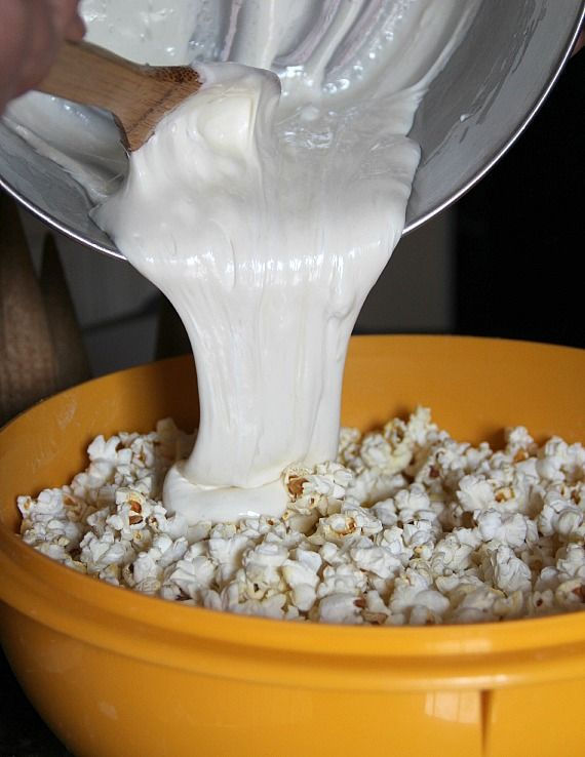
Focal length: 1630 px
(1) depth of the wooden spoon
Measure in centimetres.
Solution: 91.5cm.
